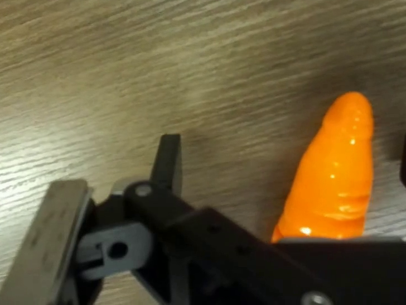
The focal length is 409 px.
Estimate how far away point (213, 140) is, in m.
0.178
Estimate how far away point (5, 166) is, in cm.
19.5
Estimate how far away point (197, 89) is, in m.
0.171
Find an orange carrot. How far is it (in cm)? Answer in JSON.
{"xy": [335, 176], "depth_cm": 15.1}
